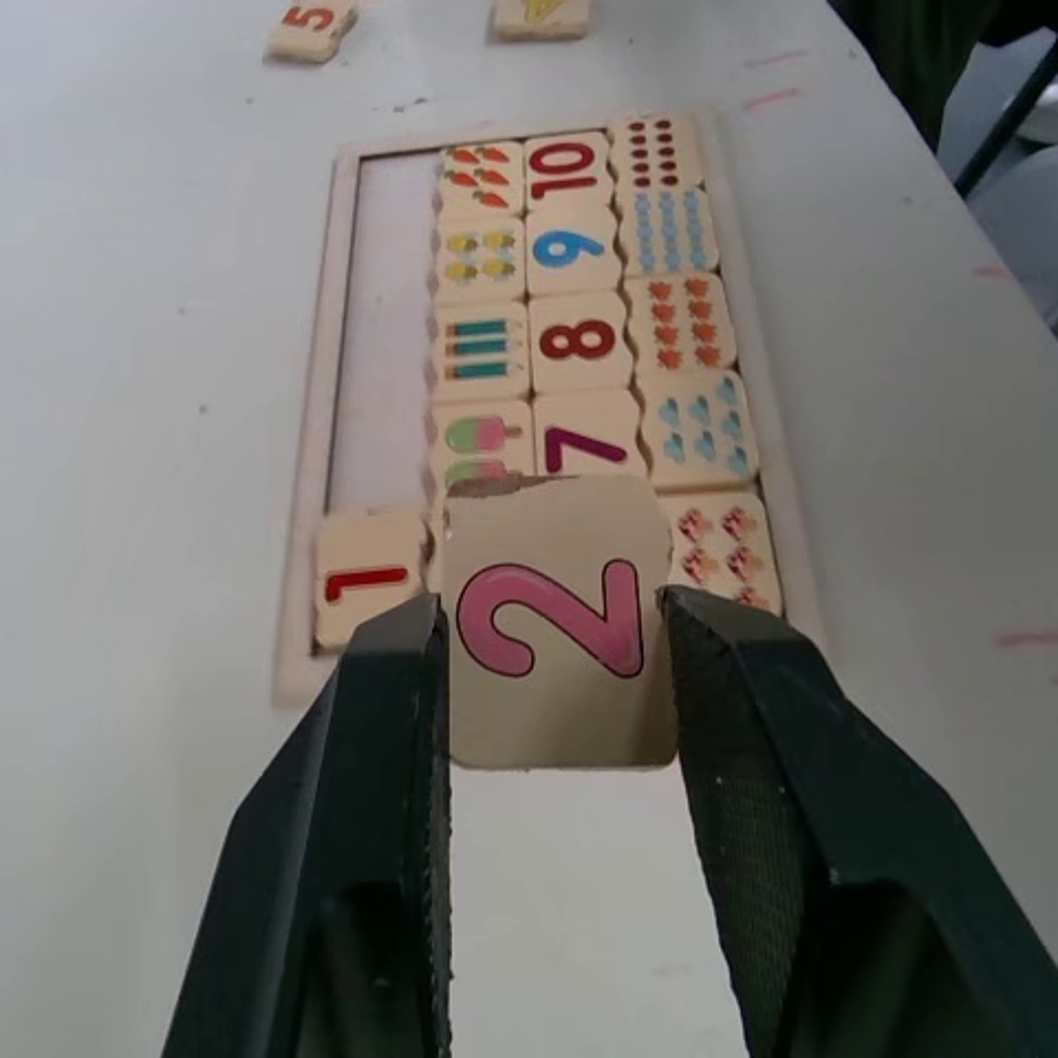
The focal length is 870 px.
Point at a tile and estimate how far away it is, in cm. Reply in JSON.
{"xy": [697, 428], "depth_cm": 22.5}
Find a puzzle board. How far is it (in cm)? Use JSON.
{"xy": [530, 276], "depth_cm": 25.8}
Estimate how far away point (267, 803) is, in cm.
6.7
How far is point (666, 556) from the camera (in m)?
0.10
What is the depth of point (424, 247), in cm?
27.5
